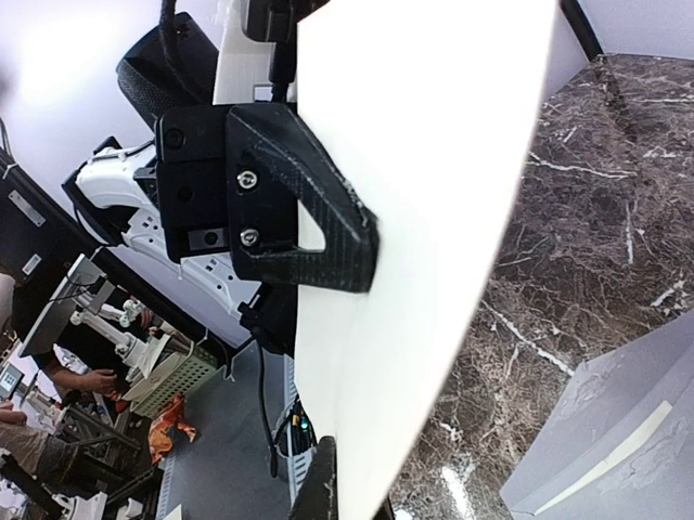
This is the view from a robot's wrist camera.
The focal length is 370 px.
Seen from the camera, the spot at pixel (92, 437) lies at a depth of 104in.
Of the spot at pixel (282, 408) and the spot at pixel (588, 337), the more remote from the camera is the spot at pixel (282, 408).
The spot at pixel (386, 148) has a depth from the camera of 3in.
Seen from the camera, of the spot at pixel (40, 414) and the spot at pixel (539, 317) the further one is the spot at pixel (40, 414).
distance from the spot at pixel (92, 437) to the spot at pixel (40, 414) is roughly 25in
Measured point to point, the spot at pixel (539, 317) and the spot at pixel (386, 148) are 13in apart.
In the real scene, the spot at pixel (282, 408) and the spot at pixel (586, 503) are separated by 17in, point to point.
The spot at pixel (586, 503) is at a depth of 7in.
